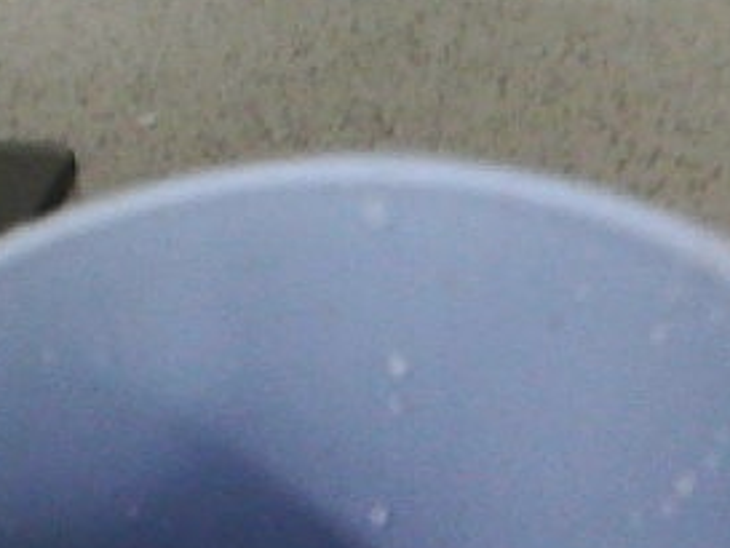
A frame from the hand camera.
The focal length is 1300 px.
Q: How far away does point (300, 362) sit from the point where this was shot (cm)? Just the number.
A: 10.8
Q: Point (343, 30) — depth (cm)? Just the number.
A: 36.1
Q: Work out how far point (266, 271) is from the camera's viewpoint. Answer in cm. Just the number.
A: 10.4
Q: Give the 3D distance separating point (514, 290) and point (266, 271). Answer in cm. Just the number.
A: 2.0
